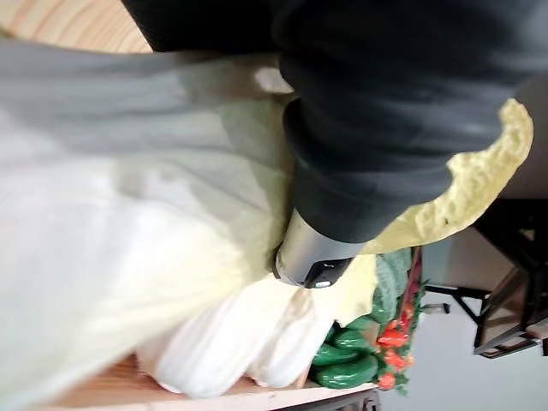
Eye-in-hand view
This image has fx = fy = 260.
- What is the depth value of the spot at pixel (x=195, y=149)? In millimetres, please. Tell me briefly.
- About 102 mm.
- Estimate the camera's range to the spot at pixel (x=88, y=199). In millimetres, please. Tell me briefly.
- 90 mm from the camera.
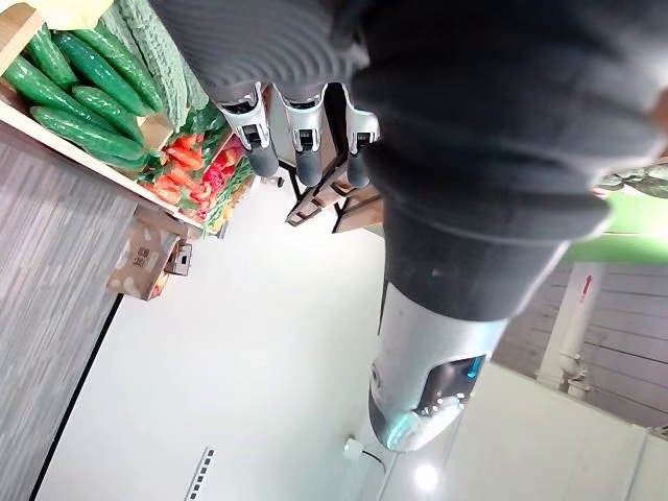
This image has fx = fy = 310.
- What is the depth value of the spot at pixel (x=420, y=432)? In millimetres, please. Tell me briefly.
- About 101 mm.
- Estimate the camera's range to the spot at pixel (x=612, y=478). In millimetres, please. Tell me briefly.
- 1375 mm from the camera.
